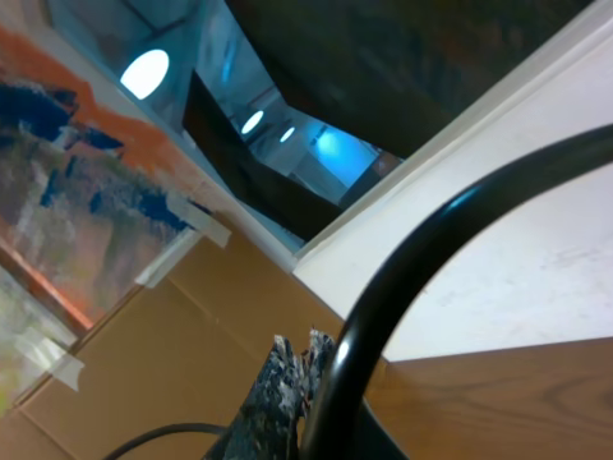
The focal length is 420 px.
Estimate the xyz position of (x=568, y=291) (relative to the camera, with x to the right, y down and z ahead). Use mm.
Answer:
(367, 87, 588)

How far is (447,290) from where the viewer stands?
2.487 feet

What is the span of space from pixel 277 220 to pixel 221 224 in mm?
147

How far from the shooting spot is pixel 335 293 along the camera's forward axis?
1037 mm

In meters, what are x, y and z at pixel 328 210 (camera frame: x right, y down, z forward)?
(0.050, -0.046, 0.955)

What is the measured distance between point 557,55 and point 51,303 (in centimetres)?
98.7

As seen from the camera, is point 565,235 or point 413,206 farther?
point 413,206

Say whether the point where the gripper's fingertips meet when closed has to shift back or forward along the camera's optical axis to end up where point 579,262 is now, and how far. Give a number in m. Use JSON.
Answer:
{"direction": "forward", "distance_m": 0.452}

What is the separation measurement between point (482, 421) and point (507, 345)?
0.148 m

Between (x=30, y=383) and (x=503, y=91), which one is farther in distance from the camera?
(x=30, y=383)

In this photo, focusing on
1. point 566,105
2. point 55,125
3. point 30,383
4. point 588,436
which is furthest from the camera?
point 55,125

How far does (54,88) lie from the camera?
3.211 ft

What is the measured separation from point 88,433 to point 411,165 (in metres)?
0.820

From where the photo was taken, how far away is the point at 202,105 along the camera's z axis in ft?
3.232

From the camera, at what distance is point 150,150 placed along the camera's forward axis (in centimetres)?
104.2

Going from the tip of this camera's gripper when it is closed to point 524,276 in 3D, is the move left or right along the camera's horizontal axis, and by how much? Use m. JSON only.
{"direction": "right", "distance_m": 0.325}

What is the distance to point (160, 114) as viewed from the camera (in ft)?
3.486

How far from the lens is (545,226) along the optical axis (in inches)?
21.41

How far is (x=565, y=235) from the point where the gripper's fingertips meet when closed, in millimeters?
552

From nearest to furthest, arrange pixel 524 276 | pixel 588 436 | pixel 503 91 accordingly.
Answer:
1. pixel 503 91
2. pixel 588 436
3. pixel 524 276

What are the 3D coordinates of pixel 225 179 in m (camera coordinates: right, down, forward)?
(-0.220, -0.137, 1.117)

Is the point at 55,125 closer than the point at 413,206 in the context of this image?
No

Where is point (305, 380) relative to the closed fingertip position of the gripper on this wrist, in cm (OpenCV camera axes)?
(0.3, -0.7, -1.8)

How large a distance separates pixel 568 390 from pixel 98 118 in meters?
1.099

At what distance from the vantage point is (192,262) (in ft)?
3.321

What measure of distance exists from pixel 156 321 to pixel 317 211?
45.1 cm

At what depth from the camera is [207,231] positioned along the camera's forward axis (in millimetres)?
1051
